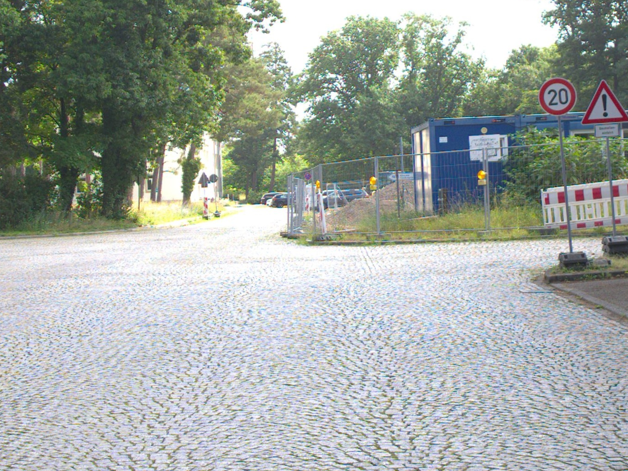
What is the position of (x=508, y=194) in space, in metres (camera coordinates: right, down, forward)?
(5.11, -1.08, 41.55)

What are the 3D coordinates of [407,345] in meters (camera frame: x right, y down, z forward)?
(0.88, 1.04, 14.96)

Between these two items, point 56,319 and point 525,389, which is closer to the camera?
point 525,389

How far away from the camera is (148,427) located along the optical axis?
10084 mm

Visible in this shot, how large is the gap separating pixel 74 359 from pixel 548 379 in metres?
4.34

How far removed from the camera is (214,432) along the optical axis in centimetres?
983

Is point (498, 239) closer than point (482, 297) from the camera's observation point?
No

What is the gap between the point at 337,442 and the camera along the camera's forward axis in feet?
30.6

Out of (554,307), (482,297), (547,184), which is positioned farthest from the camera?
(547,184)

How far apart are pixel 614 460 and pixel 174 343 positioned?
7.33 metres

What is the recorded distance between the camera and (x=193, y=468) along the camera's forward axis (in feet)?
28.3

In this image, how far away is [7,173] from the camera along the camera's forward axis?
234ft

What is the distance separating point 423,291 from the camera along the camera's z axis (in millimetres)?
22717

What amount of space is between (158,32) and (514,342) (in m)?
63.2

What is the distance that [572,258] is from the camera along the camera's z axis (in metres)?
29.3

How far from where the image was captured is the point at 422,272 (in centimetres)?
2680

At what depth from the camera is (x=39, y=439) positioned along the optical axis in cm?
968

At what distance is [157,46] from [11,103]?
709 cm

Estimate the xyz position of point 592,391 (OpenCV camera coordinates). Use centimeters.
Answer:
(206, 115, 1173)

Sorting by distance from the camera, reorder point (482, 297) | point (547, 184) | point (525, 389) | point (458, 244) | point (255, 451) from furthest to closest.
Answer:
point (547, 184), point (458, 244), point (482, 297), point (525, 389), point (255, 451)

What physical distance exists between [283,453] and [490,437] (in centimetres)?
143

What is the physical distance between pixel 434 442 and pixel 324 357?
15.2 feet

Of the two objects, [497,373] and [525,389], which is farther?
[497,373]
